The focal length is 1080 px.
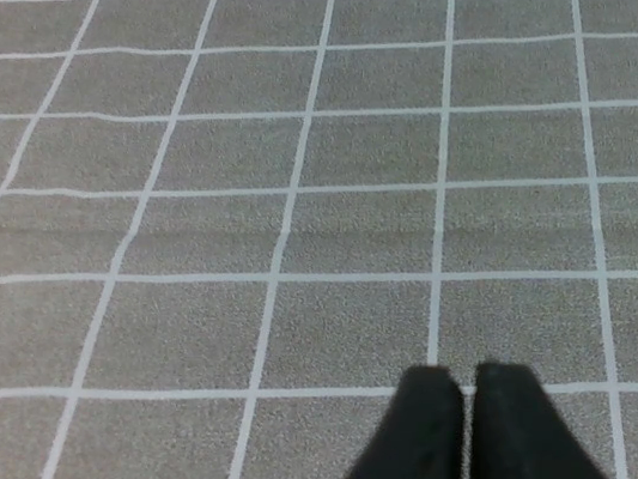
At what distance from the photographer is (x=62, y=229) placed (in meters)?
0.349

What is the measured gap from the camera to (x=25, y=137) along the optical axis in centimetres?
38.6

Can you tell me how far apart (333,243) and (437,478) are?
239 millimetres

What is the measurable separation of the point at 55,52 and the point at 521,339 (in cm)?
22.5

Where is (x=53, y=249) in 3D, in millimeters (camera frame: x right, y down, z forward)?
(-80, 3, 343)

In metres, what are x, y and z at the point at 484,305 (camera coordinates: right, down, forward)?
(0.046, 0.019, 0.303)

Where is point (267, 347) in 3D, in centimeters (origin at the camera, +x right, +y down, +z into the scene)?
(-1.4, 3.0, 30.4)

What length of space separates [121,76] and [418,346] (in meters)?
0.173

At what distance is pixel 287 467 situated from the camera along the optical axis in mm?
276

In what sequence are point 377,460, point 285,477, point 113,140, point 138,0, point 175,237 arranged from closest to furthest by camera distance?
point 377,460, point 285,477, point 175,237, point 113,140, point 138,0

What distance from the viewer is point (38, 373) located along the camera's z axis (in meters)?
0.309

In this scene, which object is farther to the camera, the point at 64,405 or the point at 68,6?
the point at 68,6

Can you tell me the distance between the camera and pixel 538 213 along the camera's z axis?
1.067 feet

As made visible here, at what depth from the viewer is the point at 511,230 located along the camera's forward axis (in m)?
0.322

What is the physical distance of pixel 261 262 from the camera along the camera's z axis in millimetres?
327

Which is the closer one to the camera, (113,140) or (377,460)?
(377,460)

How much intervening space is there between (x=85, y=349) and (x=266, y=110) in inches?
4.32

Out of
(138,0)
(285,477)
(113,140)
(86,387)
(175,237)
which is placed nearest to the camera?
(285,477)

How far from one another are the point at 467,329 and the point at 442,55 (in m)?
0.130

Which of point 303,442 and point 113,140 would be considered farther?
point 113,140

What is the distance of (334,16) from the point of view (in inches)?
16.37

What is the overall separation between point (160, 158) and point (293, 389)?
0.111 metres

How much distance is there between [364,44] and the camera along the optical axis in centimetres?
40.0
